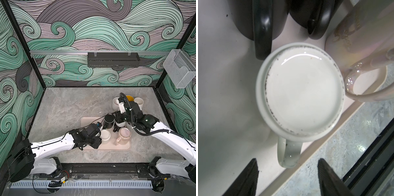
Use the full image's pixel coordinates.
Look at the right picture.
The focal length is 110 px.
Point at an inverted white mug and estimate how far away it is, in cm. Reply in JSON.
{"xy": [302, 91], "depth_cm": 9.1}
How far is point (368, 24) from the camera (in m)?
0.118
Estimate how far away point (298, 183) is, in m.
0.169
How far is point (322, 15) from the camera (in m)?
0.126
